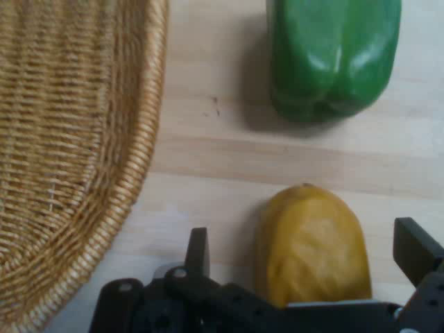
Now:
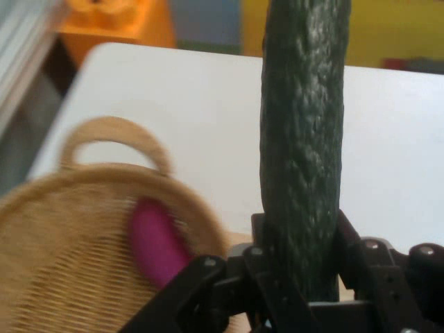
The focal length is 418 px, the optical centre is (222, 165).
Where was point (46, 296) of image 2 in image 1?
out of view
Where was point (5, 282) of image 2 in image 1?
out of view
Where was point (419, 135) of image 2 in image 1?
out of view
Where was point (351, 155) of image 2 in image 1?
out of view
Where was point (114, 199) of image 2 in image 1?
out of view
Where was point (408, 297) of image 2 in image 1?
on the gripper
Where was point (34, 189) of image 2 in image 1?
out of view
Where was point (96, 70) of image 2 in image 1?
out of view
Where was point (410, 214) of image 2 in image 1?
out of view
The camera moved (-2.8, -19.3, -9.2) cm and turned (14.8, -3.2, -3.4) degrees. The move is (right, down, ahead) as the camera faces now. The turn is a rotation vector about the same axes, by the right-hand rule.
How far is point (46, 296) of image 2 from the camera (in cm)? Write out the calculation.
Match in image 1: out of view, so can't triangulate
Depth ≈ 40.2 cm
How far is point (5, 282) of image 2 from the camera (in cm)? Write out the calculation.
Match in image 1: out of view, so can't triangulate
Depth ≈ 39.4 cm
